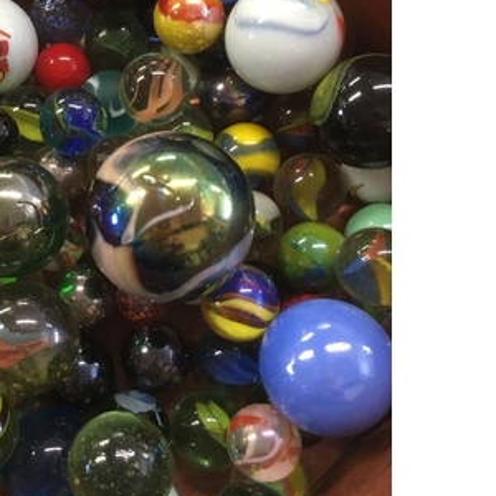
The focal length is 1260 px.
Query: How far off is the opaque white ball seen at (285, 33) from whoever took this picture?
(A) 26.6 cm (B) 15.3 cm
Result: (A)
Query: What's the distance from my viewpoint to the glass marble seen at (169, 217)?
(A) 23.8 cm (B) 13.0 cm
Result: (A)
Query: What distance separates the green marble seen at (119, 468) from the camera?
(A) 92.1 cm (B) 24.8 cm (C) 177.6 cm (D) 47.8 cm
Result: (B)
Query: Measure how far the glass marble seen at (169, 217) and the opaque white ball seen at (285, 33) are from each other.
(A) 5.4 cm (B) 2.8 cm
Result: (A)
